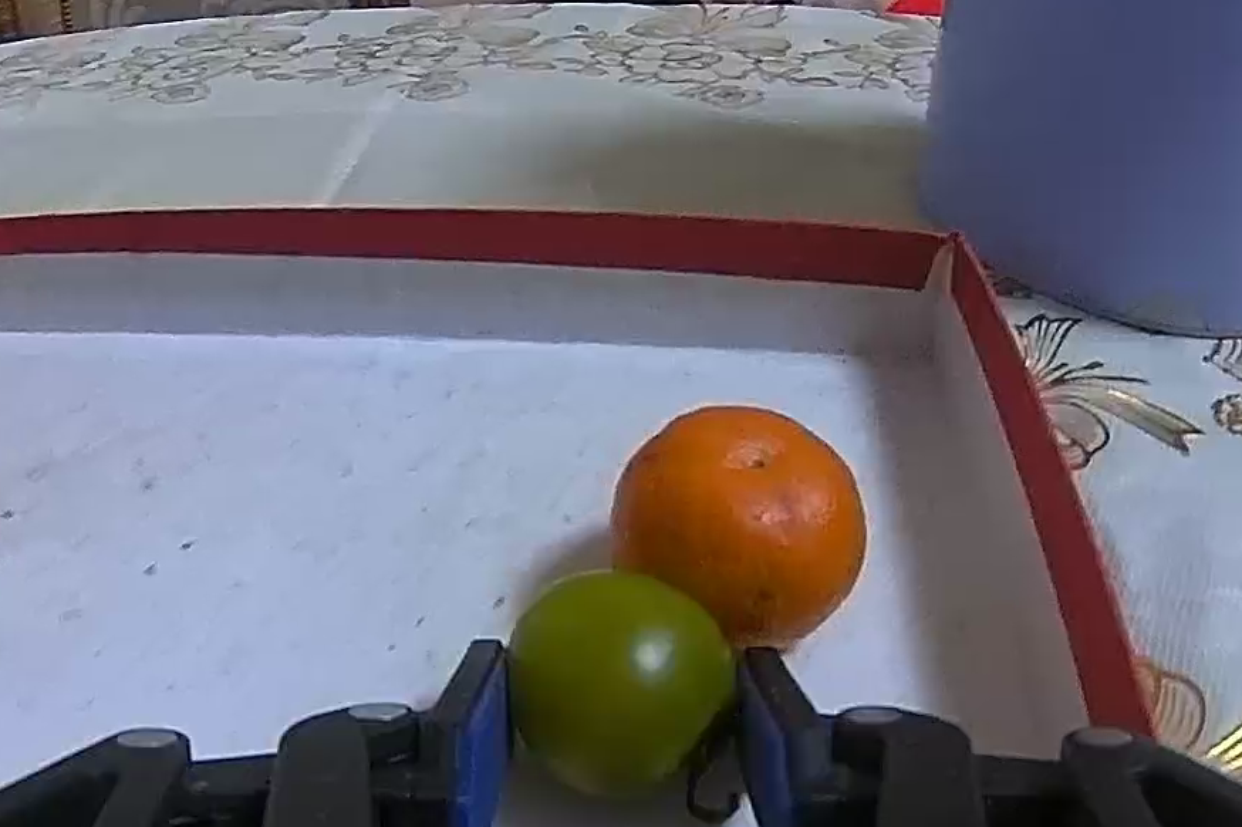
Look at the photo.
What width must the gripper clear to close on the green fruit at pixel (617, 665)? No need to be exact. Reply in plain English.
Answer:
My estimate is 3 centimetres.
Which lies at the greater depth: the green fruit at pixel (617, 665) or the blue kettle at pixel (1168, 50)? Reply in plain English.
Answer:
The blue kettle.
From the blue kettle at pixel (1168, 50), how far is the green fruit at pixel (617, 665)? No need to be exact. Reply in plain English.
Answer:
~23 centimetres
